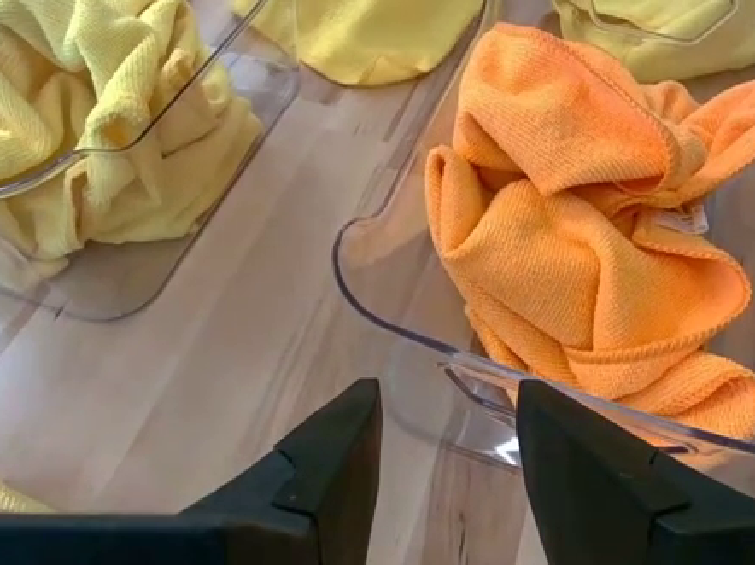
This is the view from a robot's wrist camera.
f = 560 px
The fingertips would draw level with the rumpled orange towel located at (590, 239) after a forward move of 5.4 inches.
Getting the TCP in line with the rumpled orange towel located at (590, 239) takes 2.7 inches right and 0.1 inches up.
